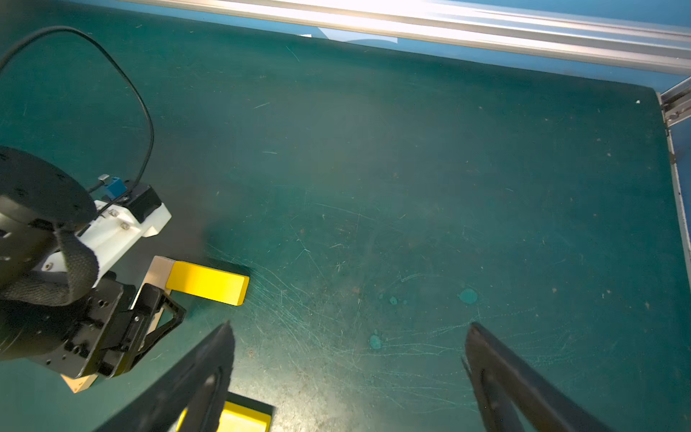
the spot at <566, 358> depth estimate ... 26.4cm.
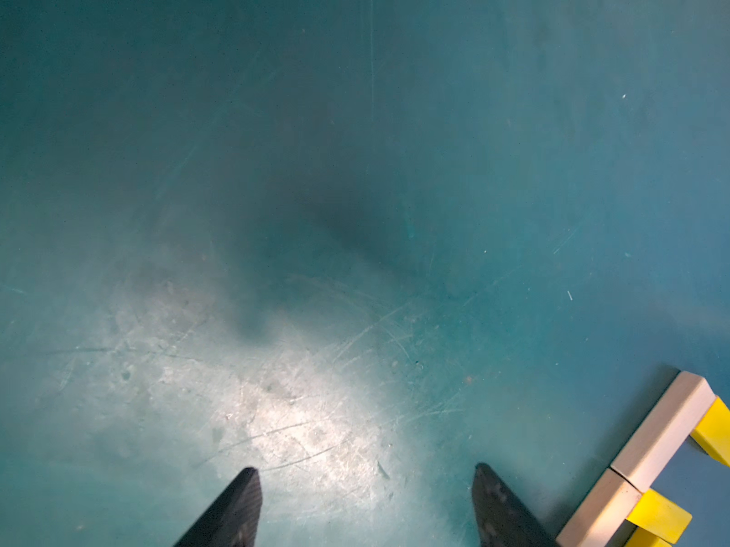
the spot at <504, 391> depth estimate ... 17.8cm.
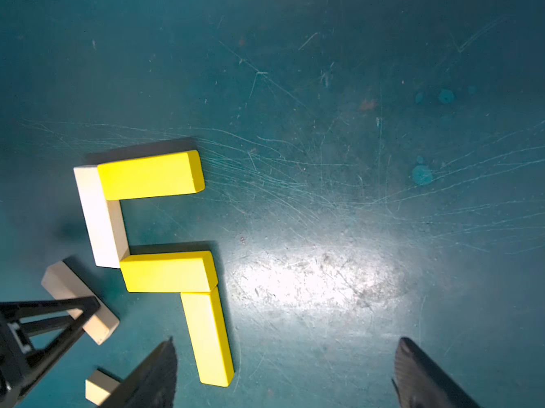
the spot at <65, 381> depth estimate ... 34.1cm.
